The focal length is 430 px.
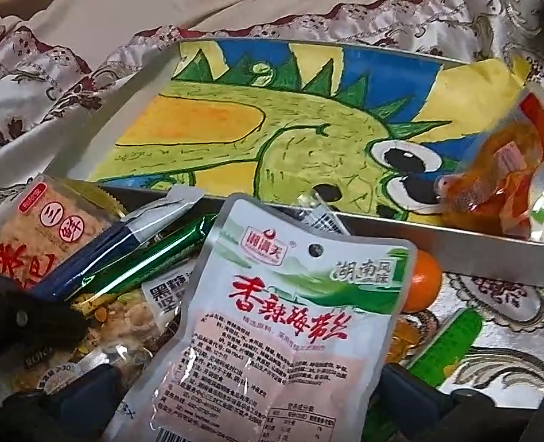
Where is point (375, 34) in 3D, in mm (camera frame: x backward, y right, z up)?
(-527, 139, 252)

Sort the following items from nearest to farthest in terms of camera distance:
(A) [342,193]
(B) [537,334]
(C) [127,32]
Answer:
(B) [537,334]
(A) [342,193]
(C) [127,32]

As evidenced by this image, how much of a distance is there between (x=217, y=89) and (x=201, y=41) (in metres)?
0.077

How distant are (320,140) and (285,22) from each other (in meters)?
0.326

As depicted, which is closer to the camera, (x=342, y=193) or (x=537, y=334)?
(x=537, y=334)

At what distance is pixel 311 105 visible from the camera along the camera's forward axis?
377 millimetres

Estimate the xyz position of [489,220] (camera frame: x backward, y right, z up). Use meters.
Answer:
(-0.214, 0.119, 0.003)

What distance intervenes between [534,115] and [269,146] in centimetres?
19.8

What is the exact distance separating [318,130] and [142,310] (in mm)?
218

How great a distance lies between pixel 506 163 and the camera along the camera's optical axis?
0.202 metres

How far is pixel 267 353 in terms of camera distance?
166mm

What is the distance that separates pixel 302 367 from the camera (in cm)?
16.3

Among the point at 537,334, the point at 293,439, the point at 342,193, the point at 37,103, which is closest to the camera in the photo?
the point at 293,439

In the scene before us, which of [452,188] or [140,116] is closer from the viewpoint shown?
[452,188]

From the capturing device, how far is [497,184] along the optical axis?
0.679 feet

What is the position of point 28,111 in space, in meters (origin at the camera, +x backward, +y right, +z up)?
(-0.443, -0.286, 0.138)

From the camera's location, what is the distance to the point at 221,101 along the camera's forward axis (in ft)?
1.267

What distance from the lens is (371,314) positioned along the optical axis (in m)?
0.174

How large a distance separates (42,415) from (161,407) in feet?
0.256

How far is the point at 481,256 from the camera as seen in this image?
0.215 meters

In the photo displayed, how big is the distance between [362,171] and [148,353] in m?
0.200

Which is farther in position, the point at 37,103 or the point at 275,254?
the point at 37,103

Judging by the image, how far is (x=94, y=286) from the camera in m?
0.188
